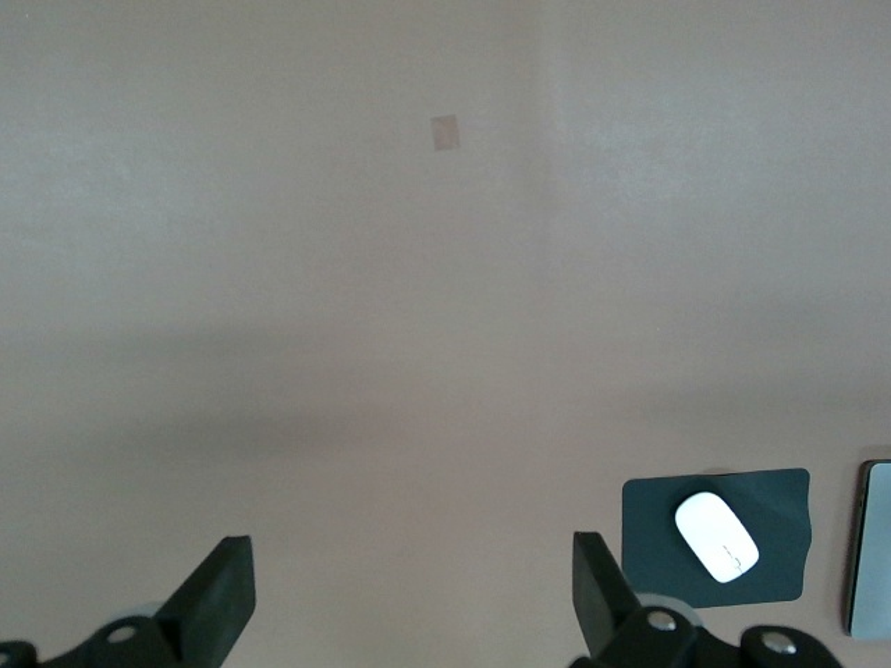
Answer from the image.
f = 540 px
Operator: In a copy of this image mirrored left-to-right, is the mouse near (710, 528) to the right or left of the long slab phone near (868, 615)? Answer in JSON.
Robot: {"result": "right"}
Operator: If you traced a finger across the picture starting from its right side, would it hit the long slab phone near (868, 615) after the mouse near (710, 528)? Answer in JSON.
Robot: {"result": "no"}
